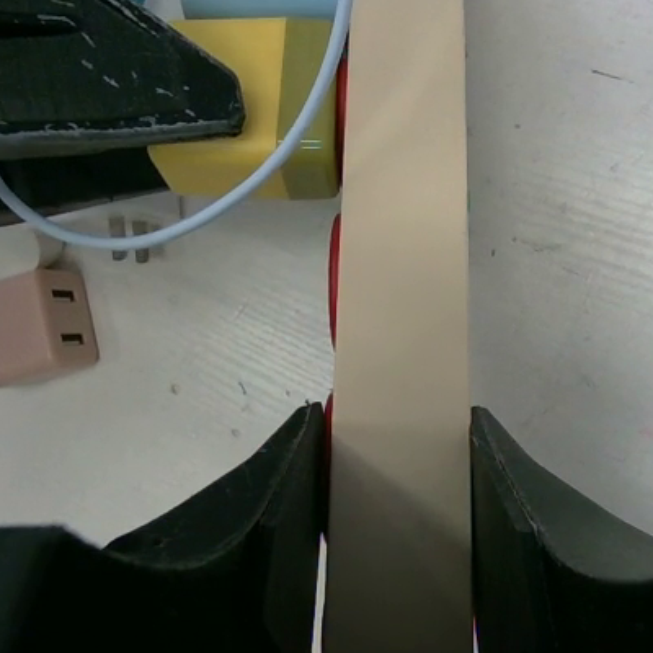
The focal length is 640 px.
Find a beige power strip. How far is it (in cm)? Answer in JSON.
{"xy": [397, 270], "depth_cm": 13.6}
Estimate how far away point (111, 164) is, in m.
0.182
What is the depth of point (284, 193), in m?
0.159
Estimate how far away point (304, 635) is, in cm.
10.9
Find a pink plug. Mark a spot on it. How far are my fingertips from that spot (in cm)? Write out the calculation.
Where the fingertips would meet: at (395, 424), depth ≈ 14.9 cm
Pink plug: at (20, 335), depth ≈ 24.4 cm
Forward = object depth - fingertip depth = 24.4 - 14.9 = 9.5 cm
Right of the fingertips ≈ -14.5 cm
Down from the fingertips ≈ -2.2 cm
Distance = sqrt(forward^2 + right^2 + down^2) = sqrt(9.5^2 + (-14.5)^2 + (-2.2)^2) = 17.5 cm
